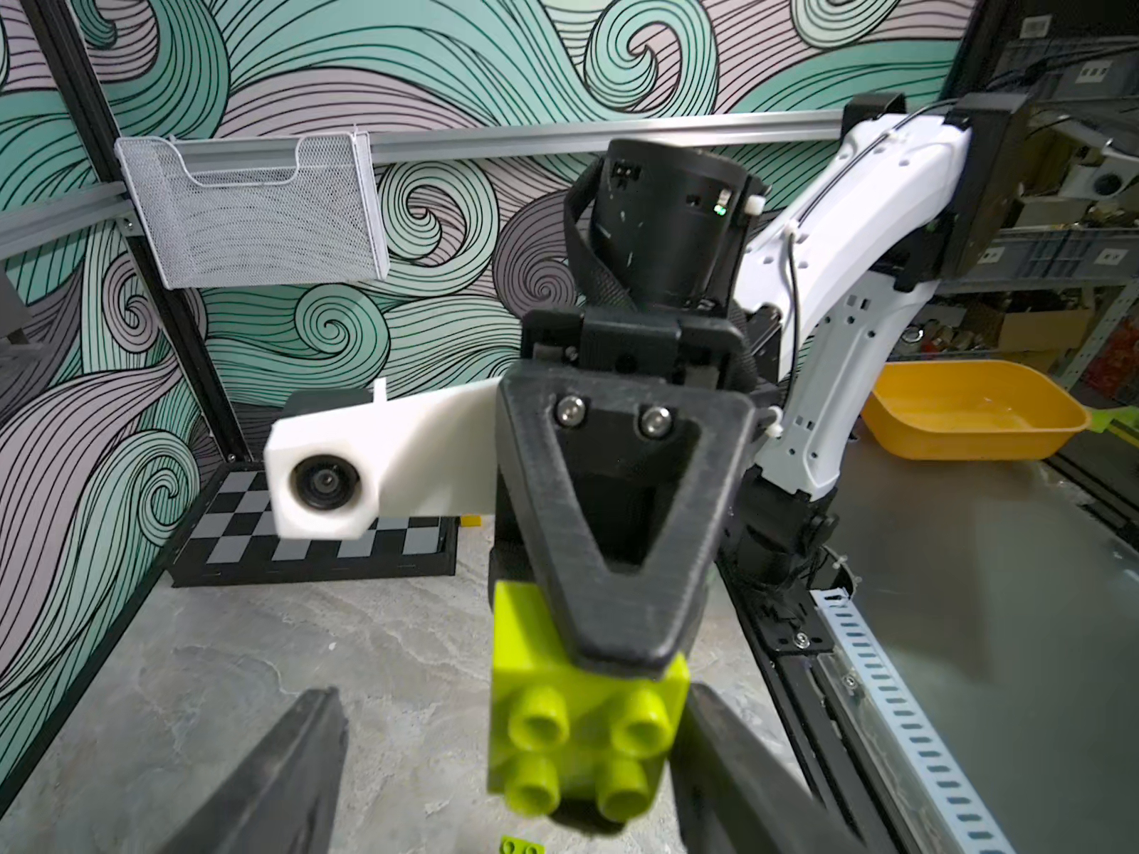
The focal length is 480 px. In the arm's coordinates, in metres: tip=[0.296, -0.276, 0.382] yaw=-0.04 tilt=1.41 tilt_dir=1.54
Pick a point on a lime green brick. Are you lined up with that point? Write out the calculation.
Lime green brick: pixel (583, 739)
Spot straight below the gripper: (502, 705)
Offset right in the image ≈ 0.014 m
Offset up in the image ≈ -0.010 m
Image right, in the arm's axes = (cos(yaw), sin(yaw)) = (cos(-0.04), sin(-0.04)) = (0.999, -0.040)
Image up, in the arm's axes = (-sin(yaw), cos(yaw)) = (0.040, 0.999)
Move = offset right * image right + offset up * image up = 0.014 * (0.999, -0.040) + (-0.010) * (0.040, 0.999) = (0.014, -0.011) m
New position = tip + move = (0.296, -0.276) + (0.014, -0.011) = (0.310, -0.287) m
Distance to move = sqrt(0.014^2 + (-0.011)^2) = 0.018 m
Lined up (within 0.02 m)? 0.018 < 0.02, so yes
